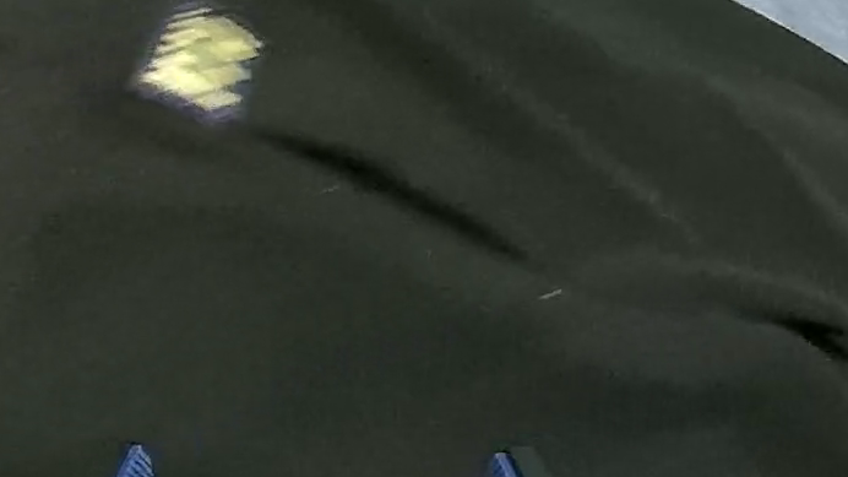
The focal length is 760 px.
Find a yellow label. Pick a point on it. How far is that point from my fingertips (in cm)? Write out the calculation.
Where the fingertips would meet: pixel (316, 447), depth ≈ 13.1 cm
Yellow label: pixel (197, 58), depth ≈ 20.3 cm
Ahead = object depth − fingertip depth = 20.3 − 13.1 = 7.2 cm
Right of the fingertips ≈ -3.3 cm
Down from the fingertips ≈ -8.8 cm
Distance = √(ahead² + right² + down²) = √(7.2² + (-3.3)² + (-8.8)²) = 11.8 cm
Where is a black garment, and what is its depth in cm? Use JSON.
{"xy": [436, 217], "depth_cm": 21.8}
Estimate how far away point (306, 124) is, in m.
0.210
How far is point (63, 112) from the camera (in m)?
0.190
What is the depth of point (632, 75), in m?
0.275
